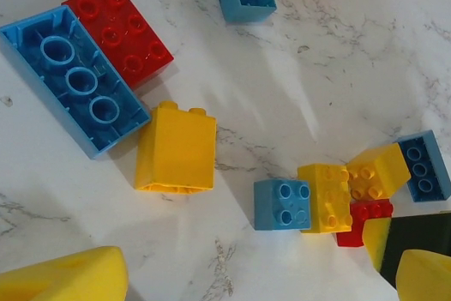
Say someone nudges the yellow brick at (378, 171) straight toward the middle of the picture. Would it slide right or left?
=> Left
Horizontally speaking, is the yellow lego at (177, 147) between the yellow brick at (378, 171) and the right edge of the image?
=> No
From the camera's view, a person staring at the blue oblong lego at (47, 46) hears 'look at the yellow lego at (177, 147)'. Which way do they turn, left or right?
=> Right
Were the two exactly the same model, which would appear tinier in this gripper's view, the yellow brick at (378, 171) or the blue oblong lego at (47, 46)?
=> The yellow brick
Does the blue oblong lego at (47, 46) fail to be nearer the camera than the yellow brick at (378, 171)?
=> No
